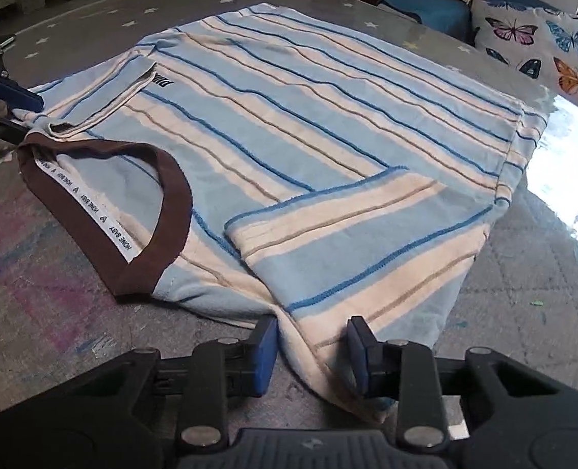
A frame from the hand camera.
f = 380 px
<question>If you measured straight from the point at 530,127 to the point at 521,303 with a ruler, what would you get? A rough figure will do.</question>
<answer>roughly 25 centimeters</answer>
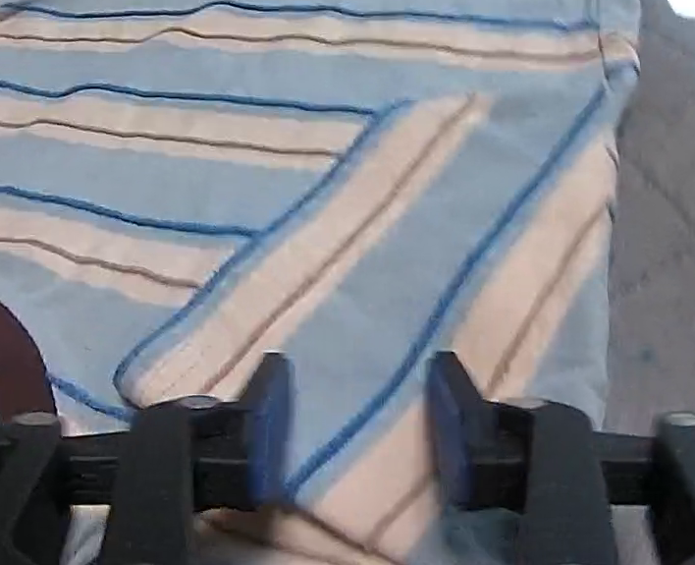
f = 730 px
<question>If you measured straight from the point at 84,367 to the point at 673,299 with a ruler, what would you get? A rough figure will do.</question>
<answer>roughly 17 centimeters</answer>
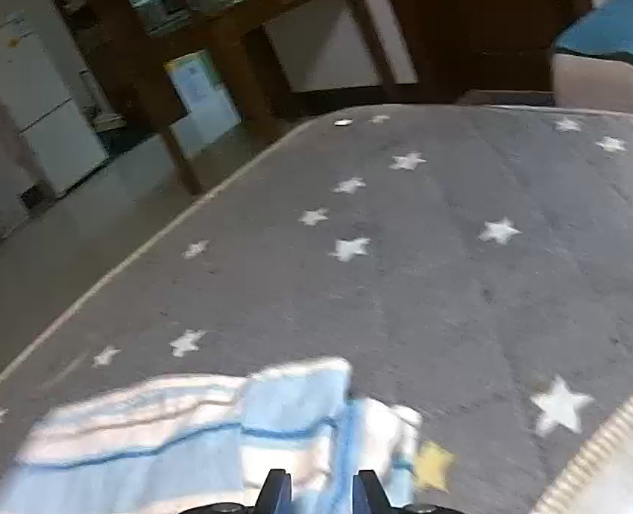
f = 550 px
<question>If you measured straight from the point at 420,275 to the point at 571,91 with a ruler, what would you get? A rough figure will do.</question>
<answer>roughly 88 centimeters</answer>
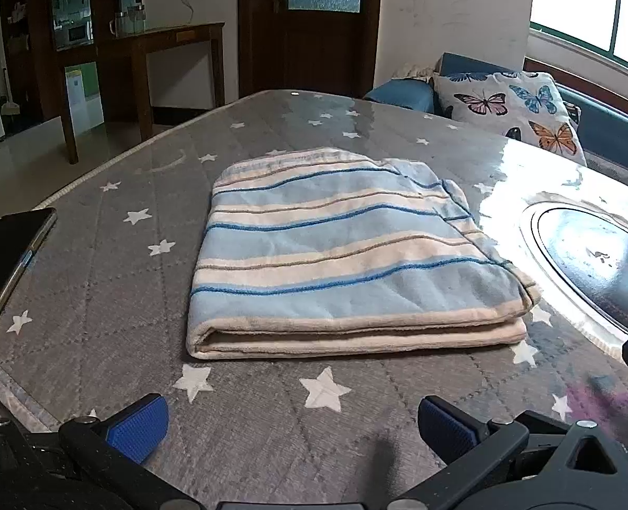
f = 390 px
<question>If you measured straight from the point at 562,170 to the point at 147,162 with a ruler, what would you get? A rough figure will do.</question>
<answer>roughly 59 centimeters</answer>
